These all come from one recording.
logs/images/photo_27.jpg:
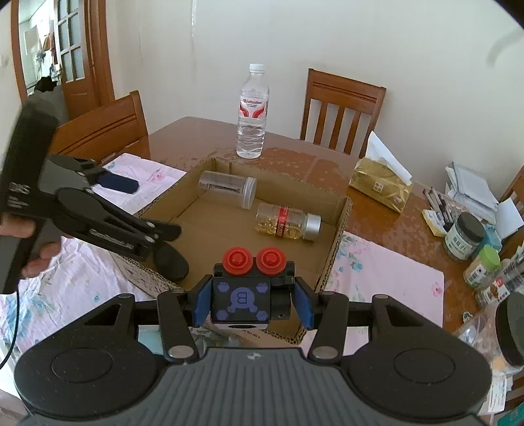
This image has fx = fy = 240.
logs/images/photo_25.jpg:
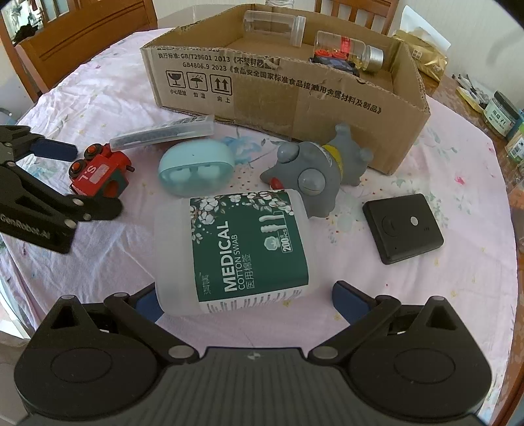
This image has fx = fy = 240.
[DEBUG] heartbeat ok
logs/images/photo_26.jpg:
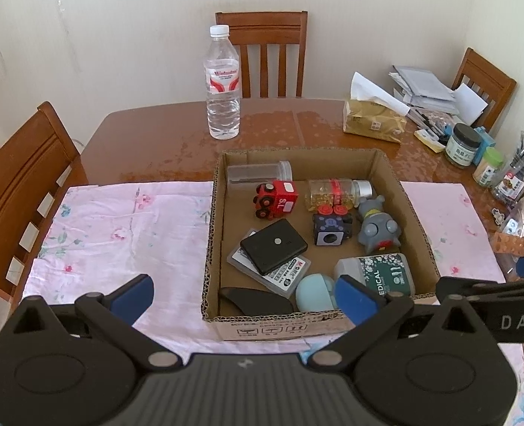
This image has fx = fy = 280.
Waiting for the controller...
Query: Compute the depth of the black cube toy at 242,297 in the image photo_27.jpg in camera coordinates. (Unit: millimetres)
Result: The depth is 122mm.
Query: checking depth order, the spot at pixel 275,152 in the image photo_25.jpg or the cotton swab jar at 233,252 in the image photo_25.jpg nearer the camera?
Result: Closer: the cotton swab jar at 233,252 in the image photo_25.jpg
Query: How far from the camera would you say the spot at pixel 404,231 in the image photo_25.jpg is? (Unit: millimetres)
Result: Somewhere near 161mm.
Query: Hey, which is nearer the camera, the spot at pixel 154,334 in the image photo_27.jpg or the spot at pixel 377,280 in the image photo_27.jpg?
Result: Going with the spot at pixel 154,334 in the image photo_27.jpg.
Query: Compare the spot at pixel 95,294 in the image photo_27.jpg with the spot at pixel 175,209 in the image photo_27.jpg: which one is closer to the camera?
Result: The nearer one is the spot at pixel 95,294 in the image photo_27.jpg.
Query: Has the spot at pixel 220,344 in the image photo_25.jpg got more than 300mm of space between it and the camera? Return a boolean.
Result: false
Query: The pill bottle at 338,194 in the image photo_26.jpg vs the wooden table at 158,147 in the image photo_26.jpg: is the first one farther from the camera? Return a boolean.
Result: false
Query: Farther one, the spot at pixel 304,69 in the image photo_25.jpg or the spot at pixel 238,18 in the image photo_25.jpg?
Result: Farther: the spot at pixel 238,18 in the image photo_25.jpg
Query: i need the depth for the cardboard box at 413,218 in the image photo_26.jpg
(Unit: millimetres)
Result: I'd estimate 315mm.
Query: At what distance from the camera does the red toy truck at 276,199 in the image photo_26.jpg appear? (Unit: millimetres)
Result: 353mm or so.
